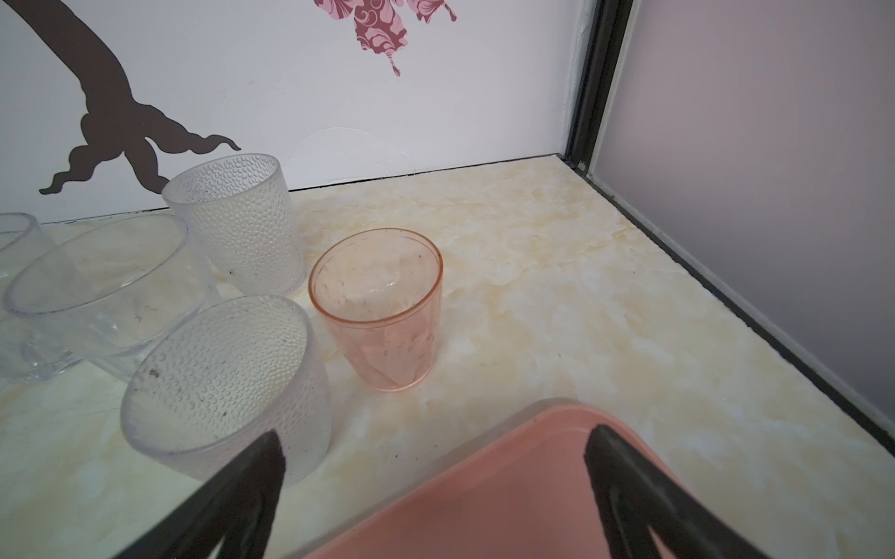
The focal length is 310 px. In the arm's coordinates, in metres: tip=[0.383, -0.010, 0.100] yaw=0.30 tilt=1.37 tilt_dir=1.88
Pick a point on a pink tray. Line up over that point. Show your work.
Pink tray: pixel (511, 503)
Spot straight below the gripper: (445, 535)
Gap right in the image: about 0.033 m
Gap up in the image: about 0.012 m
Image right, in the arm's axes = (cos(yaw), sin(yaw)) = (cos(0.30), sin(0.30)) = (0.955, 0.296)
Image up, in the arm's axes = (-sin(yaw), cos(yaw)) = (-0.296, 0.955)
Move = gap right * image right + gap up * image up = 0.033 * (0.955, 0.296) + 0.012 * (-0.296, 0.955) = (0.028, 0.021) m
Target = tip + move = (0.383, -0.010) + (0.028, 0.021) = (0.411, 0.011) m
Distance to move = sqrt(0.028^2 + 0.021^2) = 0.035 m
Lined up to begin with (within 0.02 m)? 0.035 >= 0.02, so no
